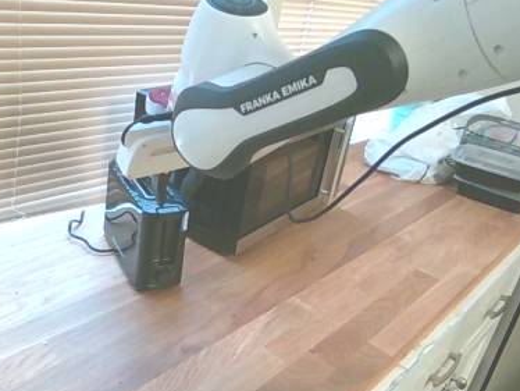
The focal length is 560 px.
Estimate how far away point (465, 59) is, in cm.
40.8
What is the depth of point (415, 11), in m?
0.415
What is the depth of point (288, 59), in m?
0.597
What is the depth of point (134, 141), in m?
0.685
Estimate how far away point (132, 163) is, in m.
0.703
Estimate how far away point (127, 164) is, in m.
0.704
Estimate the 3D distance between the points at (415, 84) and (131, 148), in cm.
37.0
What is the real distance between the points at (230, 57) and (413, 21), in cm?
23.2
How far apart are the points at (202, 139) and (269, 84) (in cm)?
9.3
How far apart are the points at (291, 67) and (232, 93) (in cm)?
6.7
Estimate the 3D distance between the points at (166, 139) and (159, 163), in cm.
4.4
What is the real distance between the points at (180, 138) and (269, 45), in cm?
14.1
